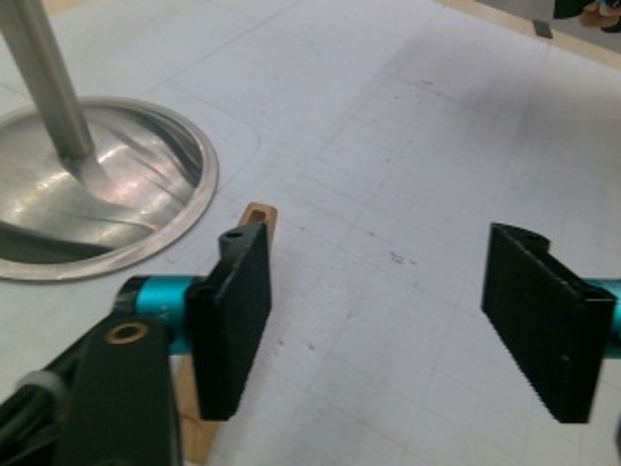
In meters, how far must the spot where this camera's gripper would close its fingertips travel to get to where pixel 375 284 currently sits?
0.117

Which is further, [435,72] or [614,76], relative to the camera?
[614,76]

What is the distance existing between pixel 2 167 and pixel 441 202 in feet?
0.850

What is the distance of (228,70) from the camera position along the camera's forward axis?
0.342 metres

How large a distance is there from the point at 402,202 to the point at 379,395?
12.5 cm

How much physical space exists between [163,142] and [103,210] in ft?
0.207

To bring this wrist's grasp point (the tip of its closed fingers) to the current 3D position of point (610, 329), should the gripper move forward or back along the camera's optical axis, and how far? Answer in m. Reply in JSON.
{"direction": "back", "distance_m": 0.044}

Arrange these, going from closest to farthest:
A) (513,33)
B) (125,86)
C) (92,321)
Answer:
1. (92,321)
2. (125,86)
3. (513,33)

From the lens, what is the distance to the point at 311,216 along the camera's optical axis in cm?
25.3

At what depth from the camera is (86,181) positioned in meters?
0.244

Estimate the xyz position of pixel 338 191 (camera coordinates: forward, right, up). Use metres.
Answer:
(0.269, 0.019, 0.027)

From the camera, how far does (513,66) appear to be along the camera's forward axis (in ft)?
1.346

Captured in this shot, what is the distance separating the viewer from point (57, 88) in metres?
0.206

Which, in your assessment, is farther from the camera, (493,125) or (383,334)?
(493,125)

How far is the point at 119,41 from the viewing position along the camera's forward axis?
1.145 ft

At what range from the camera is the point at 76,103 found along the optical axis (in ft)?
0.719

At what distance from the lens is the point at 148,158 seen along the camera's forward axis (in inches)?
10.36

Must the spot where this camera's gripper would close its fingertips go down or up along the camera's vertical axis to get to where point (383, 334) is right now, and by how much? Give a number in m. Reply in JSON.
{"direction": "down", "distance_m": 0.043}

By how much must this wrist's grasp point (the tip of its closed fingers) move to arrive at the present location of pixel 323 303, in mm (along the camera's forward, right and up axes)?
(103, -10, -29)

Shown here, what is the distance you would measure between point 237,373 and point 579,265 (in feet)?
0.815

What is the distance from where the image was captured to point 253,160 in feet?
0.913

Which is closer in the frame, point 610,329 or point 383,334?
point 610,329

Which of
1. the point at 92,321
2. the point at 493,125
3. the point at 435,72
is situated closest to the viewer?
the point at 92,321

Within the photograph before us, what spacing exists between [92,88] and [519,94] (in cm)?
35.5

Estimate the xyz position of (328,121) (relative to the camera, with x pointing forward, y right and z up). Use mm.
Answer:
(314, 14, 83)

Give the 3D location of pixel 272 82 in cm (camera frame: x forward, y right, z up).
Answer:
(33.8, -2.9, 12.0)

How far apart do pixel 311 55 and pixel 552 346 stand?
348 millimetres
